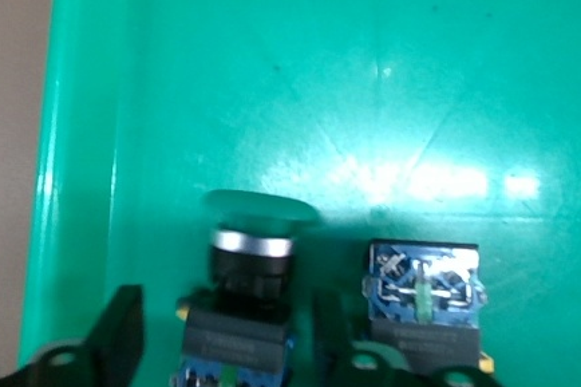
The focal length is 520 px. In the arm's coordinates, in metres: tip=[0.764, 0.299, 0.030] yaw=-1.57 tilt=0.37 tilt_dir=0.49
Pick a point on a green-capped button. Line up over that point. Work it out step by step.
Green-capped button: pixel (241, 285)
Where the gripper would land: (231, 316)
Gap right in the image ~ 0.003 m
Gap up in the image ~ 0.010 m
Image right, in the arm's axes = (cos(yaw), sin(yaw)) = (cos(-1.57), sin(-1.57)) = (0.001, -1.000)
Image up, in the arm's axes = (-sin(yaw), cos(yaw)) = (1.000, 0.001)
Move = gap right * image right + gap up * image up = 0.003 * (0.001, -1.000) + 0.010 * (1.000, 0.001) = (0.010, -0.003) m
New position = tip + move = (0.764, 0.299) + (0.010, -0.003) = (0.774, 0.296) m
Distance to move = sqrt(0.010**2 + (-0.003)**2) = 0.010 m
Lined up before the move (within 0.02 m)? 0.010 < 0.02, so yes
